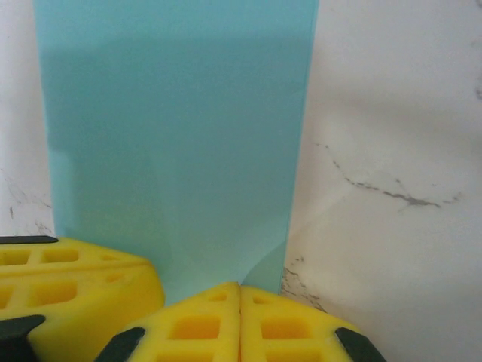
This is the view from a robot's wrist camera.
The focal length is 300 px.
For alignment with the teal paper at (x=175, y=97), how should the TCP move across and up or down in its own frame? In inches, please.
Left: 0.7 inches, then up: 2.3 inches
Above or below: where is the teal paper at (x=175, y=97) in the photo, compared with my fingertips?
Above
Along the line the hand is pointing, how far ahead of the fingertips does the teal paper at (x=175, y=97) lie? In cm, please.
Around 1.2 centimeters
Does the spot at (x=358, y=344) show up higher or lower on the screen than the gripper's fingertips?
Lower
